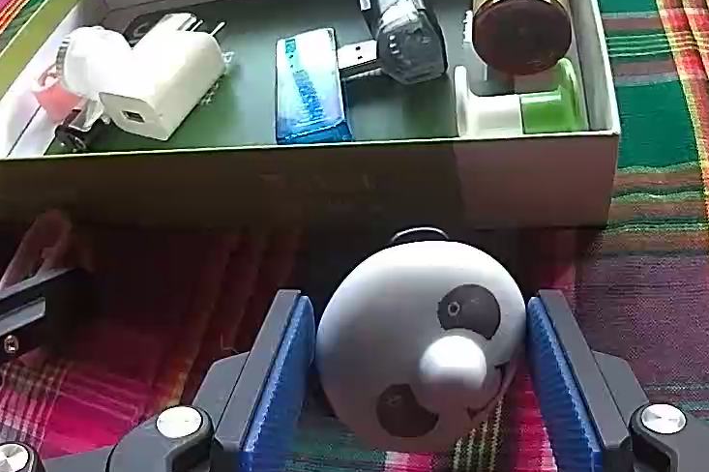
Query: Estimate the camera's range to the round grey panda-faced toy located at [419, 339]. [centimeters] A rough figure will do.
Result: Roughly 11 cm from the viewpoint.
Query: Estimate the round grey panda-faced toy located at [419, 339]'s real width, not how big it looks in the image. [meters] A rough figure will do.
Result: Just about 0.04 m.
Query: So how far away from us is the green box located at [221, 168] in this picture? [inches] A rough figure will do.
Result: Somewhere near 6 in.
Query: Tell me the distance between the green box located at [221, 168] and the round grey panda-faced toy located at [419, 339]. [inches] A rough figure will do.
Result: Roughly 3 in.
